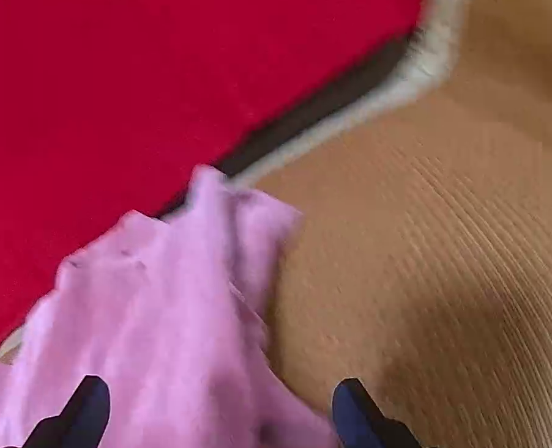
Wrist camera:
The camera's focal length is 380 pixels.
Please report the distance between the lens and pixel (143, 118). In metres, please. 0.499
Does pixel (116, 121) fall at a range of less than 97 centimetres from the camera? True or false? True
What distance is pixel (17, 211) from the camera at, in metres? 0.543
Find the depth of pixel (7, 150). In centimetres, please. 51.7
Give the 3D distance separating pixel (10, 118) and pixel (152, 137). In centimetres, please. 27.0
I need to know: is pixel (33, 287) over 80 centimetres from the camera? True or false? False
